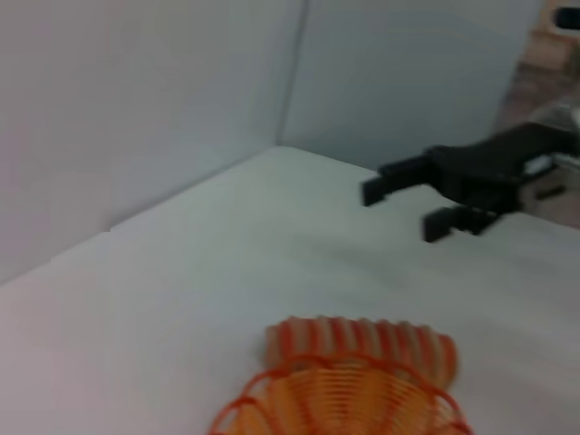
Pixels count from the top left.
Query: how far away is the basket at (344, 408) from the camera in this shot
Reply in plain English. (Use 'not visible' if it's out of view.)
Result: Roughly 35.2 cm.
